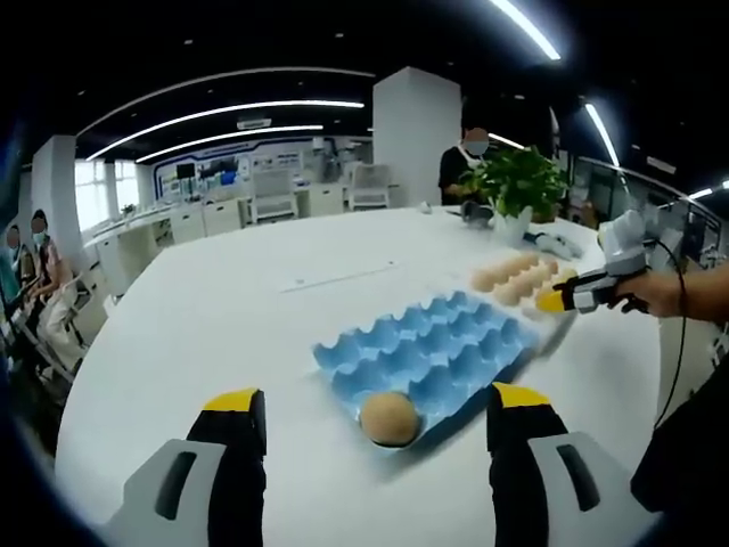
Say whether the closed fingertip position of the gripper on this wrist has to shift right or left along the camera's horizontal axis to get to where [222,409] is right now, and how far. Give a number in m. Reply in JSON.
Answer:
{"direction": "left", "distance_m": 0.059}

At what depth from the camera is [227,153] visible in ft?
16.612

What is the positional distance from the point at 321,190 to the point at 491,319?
254.5 centimetres

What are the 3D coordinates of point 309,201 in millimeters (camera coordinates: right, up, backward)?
(-687, 846, -2520)

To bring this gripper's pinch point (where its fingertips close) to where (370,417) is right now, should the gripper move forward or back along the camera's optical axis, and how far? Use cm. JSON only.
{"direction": "forward", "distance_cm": 3.0}

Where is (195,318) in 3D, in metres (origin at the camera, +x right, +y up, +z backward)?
(-0.302, -0.070, -0.330)

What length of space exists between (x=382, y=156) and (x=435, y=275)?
3.556 m

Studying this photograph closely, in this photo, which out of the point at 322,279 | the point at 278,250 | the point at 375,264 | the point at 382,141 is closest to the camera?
the point at 322,279

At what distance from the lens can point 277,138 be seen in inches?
218.12

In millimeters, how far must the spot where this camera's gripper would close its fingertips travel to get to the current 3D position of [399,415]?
60

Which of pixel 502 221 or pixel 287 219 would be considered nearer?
pixel 502 221

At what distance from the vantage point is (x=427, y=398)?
20.1cm

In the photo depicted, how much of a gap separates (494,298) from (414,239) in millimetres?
404

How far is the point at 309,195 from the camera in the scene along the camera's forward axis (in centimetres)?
247.9

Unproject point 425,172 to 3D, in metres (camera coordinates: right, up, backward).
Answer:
(0.719, 1.400, -2.957)

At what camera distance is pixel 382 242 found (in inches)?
26.46

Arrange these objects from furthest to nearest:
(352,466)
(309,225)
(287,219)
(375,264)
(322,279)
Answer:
(287,219) > (309,225) > (375,264) > (322,279) > (352,466)

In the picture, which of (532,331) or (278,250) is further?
(278,250)

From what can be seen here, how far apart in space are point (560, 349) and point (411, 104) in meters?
3.380

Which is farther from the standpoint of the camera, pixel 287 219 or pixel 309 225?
pixel 287 219

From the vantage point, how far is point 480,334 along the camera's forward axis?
0.266m

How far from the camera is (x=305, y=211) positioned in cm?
261.2

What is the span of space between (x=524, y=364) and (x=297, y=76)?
4653 mm

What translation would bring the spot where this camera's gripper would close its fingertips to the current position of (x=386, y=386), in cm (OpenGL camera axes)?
(1.7, -5.1, -8.4)

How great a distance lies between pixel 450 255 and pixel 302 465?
0.545m

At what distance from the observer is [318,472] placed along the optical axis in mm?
146

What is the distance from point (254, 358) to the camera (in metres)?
0.265
